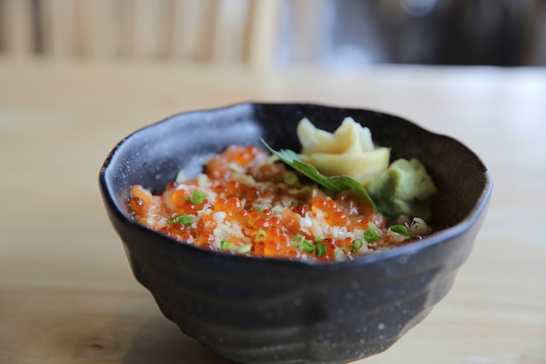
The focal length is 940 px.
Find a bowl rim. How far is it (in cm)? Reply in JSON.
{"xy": [315, 265], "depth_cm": 31.4}
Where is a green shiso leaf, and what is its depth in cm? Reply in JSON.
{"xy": [320, 178], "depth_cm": 41.1}
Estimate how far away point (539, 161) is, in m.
0.57
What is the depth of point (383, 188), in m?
0.42
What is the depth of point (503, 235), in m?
0.48
